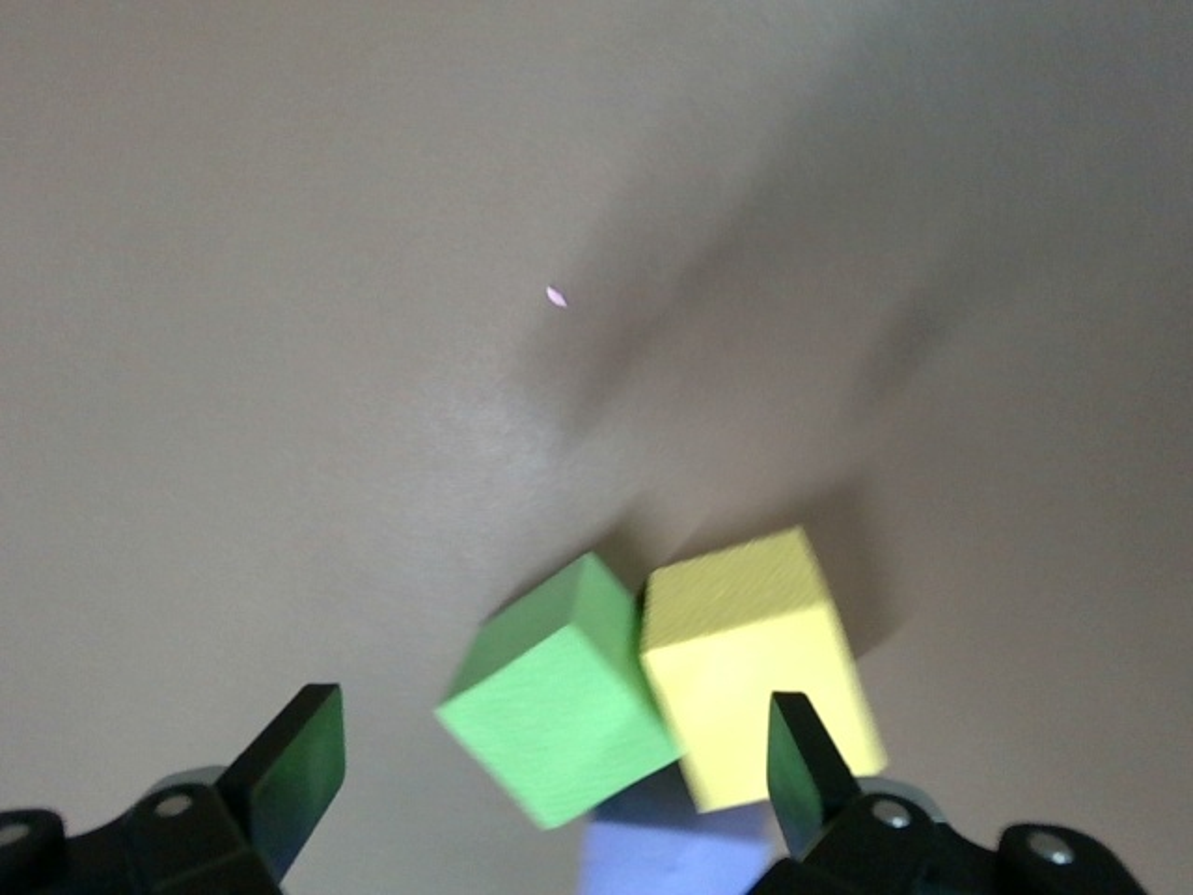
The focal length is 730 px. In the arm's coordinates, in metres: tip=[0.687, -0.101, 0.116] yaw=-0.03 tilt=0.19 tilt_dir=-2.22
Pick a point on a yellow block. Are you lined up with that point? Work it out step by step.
Yellow block: pixel (742, 625)
Where the gripper would land: (610, 540)
Offset right in the image ≈ 0.047 m
Offset up in the image ≈ -0.007 m
Image right, in the arm's axes = (cos(yaw), sin(yaw)) = (cos(-0.03), sin(-0.03)) = (1.000, -0.030)
Image up, in the arm's axes = (-sin(yaw), cos(yaw)) = (0.030, 1.000)
Move = offset right * image right + offset up * image up = 0.047 * (1.000, -0.030) + (-0.007) * (0.030, 1.000) = (0.047, -0.008) m
New position = tip + move = (0.687, -0.101) + (0.047, -0.008) = (0.734, -0.109) m
Distance to move = sqrt(0.047^2 + (-0.008)^2) = 0.048 m
Lined up (within 0.02 m)? 0.048 >= 0.02, so no
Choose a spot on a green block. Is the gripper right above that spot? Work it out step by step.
Green block: pixel (548, 703)
Where the gripper would land: (610, 540)
Offset right in the image ≈ -0.016 m
Offset up in the image ≈ -0.037 m
Image right, in the arm's axes = (cos(yaw), sin(yaw)) = (cos(-0.03), sin(-0.03)) = (1.000, -0.030)
Image up, in the arm's axes = (-sin(yaw), cos(yaw)) = (0.030, 1.000)
Move = offset right * image right + offset up * image up = -0.016 * (1.000, -0.030) + (-0.037) * (0.030, 1.000) = (-0.017, -0.037) m
New position = tip + move = (0.687, -0.101) + (-0.017, -0.037) = (0.670, -0.138) m
Distance to move = sqrt((-0.017)^2 + (-0.037)^2) = 0.041 m
Lined up (within 0.02 m)? 0.041 >= 0.02, so no
